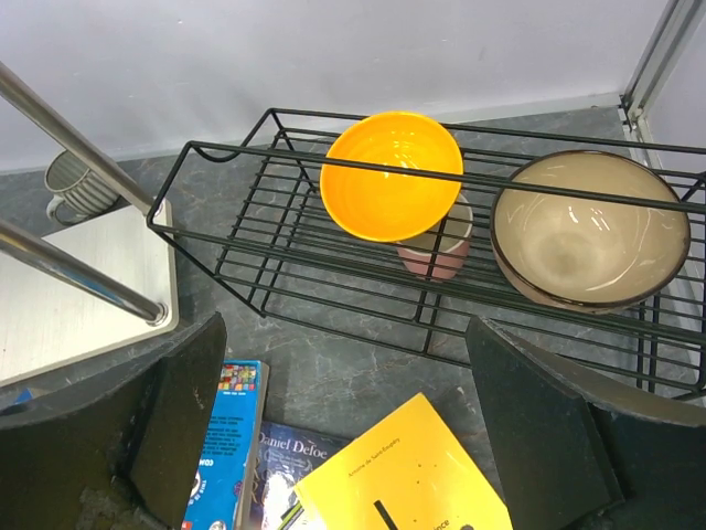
Prompt: Tell me the distance from the viewpoint to the spot at pixel (x=688, y=245). (in centimeters)
Response: Looks like 28.6 centimeters.

Prompt: depth of the spot at pixel (x=521, y=422)
(in centimeters)
Response: 10.4 centimeters or so.

Prompt: Can you tell if the spot at pixel (x=588, y=197) is more than 60 centimeters away from the camera? (Y/N)
Response: N

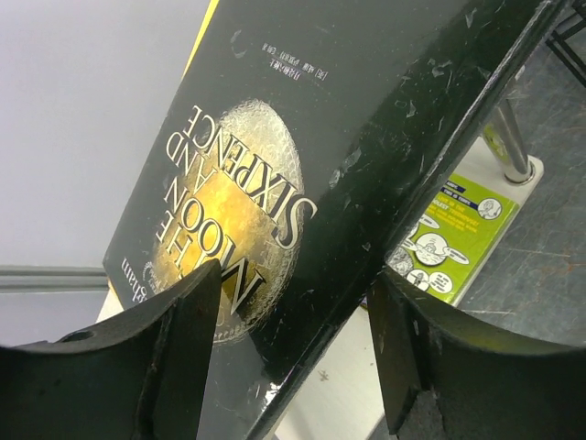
Prompt: Tell me the distance from the viewpoint to the spot at pixel (x=329, y=357). (in centimeters)
Response: Looks like 50.0 centimeters.

Prompt: depth of the spot at pixel (x=338, y=126)
(in centimeters)
Response: 12.7 centimeters or so.

Prompt: Can you tell if the spot at pixel (x=532, y=308) is more than 17 centimeters away from the camera? (Y/N)
Response: Y

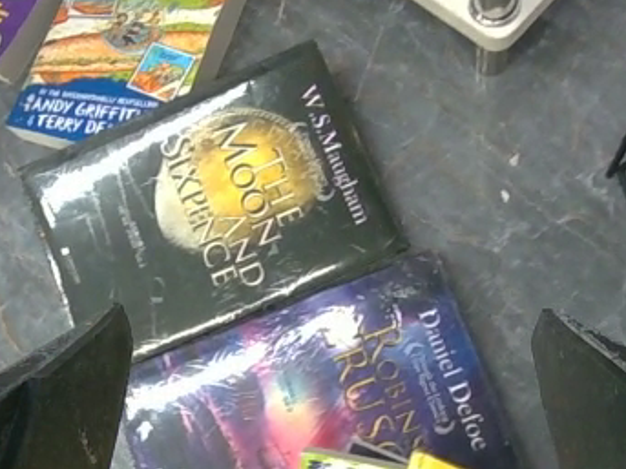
Prompt: Tell me the distance from the viewpoint to the spot at pixel (x=557, y=46). (in centimeters)
Response: Looks like 47.9 centimeters.

Prompt: depth of the spot at pixel (x=70, y=117)
(in centimeters)
Response: 50.8 centimeters or so.

Prompt: Can you tell if the spot at pixel (x=190, y=358) is more than 60 centimeters away from the camera? (Y/N)
Response: N

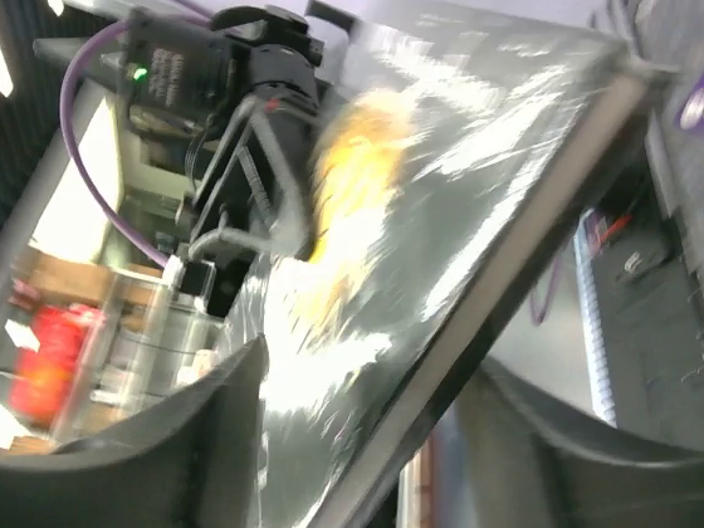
Prompt: Tell me the distance from the viewpoint to the spot at pixel (x=401, y=441). (in centimeters)
Response: Looks like 11.4 centimeters.

Prompt: depth of the spot at pixel (x=25, y=272)
(in centimeters)
Response: 365.2 centimeters or so.

Prompt: Can you tell if the spot at pixel (x=52, y=318) is more than 190 centimeters away from the camera? (Y/N)
Response: Y

